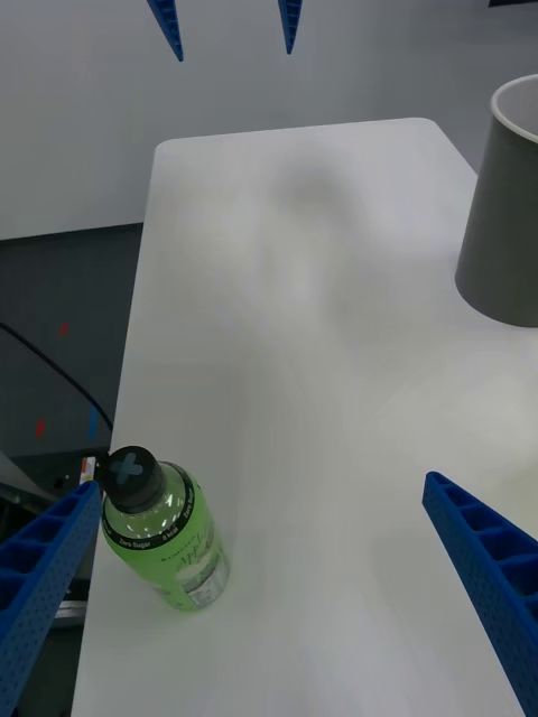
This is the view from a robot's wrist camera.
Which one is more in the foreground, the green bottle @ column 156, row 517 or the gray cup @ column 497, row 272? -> green bottle
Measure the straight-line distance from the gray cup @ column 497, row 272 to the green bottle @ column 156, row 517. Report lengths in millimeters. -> 481
